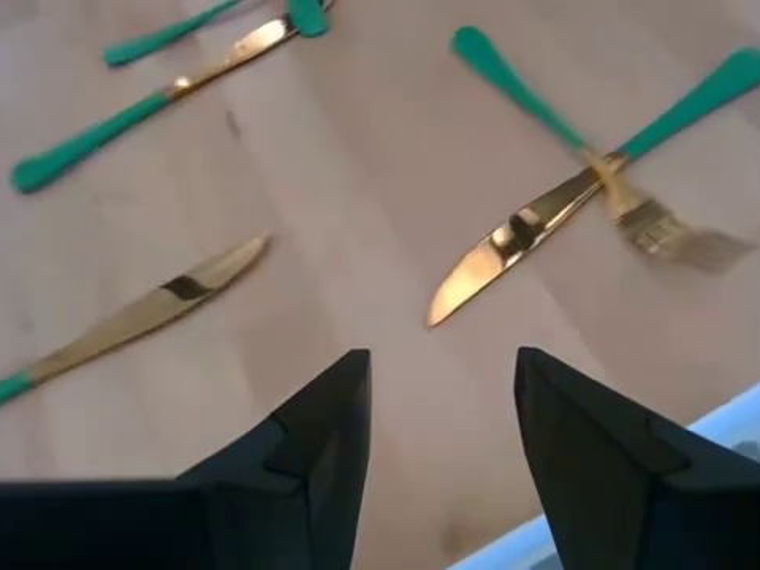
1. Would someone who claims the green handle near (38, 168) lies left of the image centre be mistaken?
no
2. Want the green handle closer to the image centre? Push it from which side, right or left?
left
